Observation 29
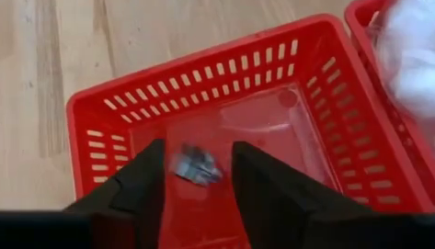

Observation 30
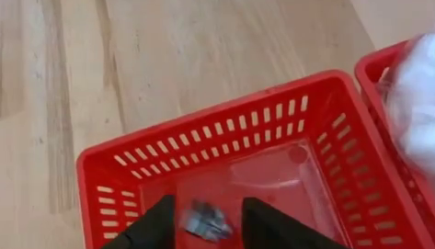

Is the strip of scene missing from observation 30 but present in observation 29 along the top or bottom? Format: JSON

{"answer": "bottom"}

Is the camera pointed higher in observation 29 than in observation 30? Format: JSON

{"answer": "no"}

